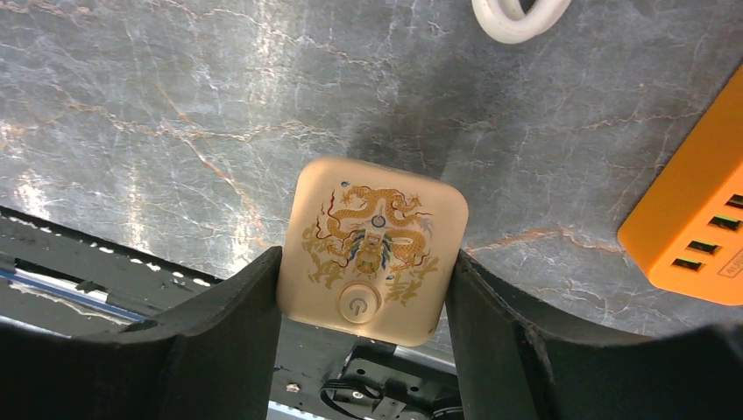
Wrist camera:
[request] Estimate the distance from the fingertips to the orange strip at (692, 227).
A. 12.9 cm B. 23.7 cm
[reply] A. 12.9 cm
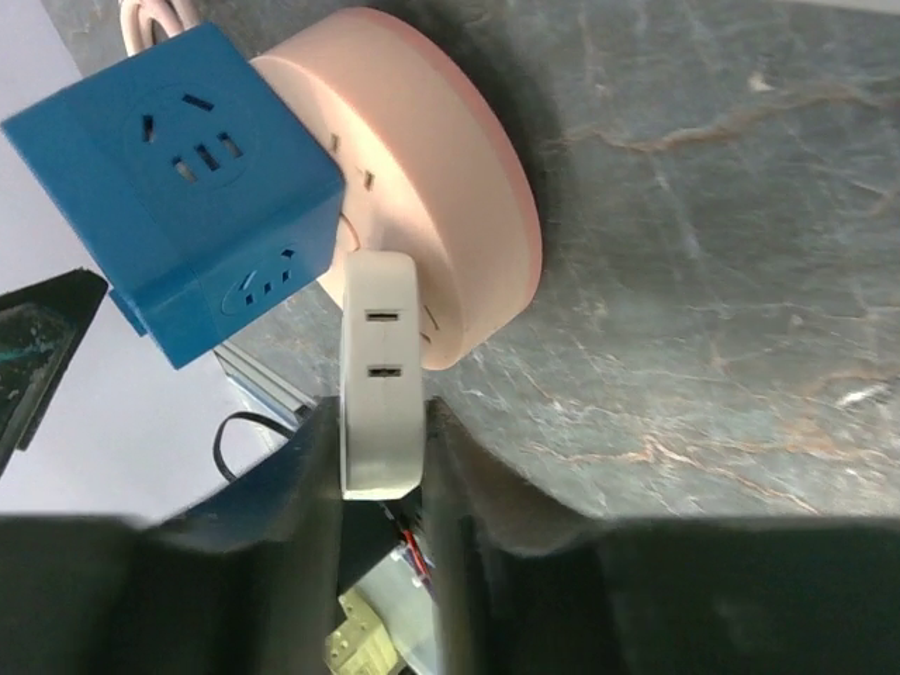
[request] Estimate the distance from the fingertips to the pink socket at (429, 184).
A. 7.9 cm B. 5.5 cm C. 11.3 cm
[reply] B. 5.5 cm
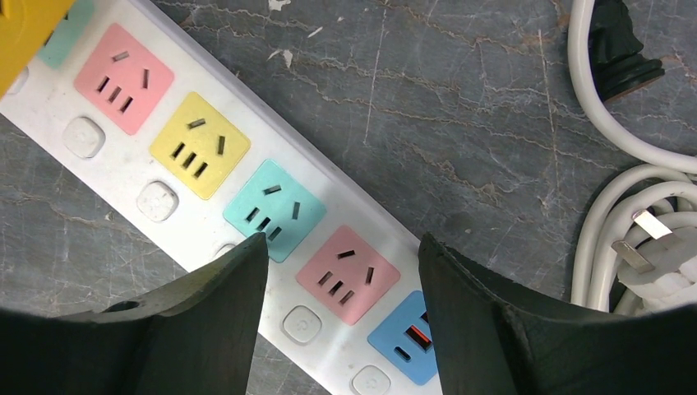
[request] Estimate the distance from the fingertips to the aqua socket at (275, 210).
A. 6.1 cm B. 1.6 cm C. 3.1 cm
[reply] C. 3.1 cm
